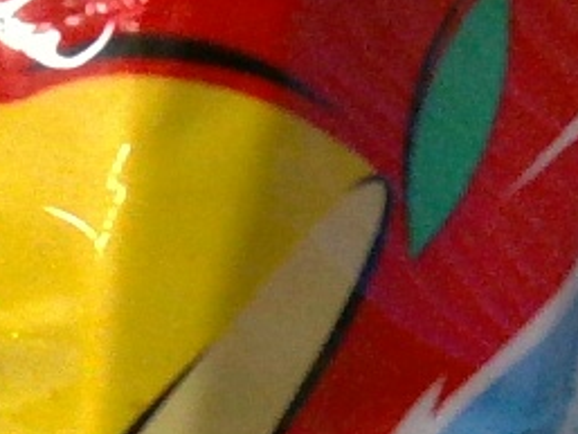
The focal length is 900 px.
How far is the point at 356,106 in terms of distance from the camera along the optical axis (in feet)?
0.203

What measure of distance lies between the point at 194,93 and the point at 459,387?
0.093 ft

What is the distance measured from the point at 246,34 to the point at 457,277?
2.3 centimetres

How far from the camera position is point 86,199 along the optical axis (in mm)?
58

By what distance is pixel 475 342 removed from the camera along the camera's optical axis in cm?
6.6

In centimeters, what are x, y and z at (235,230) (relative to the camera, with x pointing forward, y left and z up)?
(5.9, 0.4, -0.1)

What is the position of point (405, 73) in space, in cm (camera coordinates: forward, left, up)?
(6.3, -0.8, 1.0)

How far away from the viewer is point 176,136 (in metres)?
0.058

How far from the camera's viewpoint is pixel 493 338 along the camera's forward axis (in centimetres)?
6.7

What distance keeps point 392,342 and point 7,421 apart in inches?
1.08

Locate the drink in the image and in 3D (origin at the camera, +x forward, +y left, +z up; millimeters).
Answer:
(253, 309), at (60, 2, -6)

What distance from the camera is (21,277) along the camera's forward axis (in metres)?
0.059

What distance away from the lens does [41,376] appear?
0.059m

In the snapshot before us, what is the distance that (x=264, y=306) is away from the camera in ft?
0.198
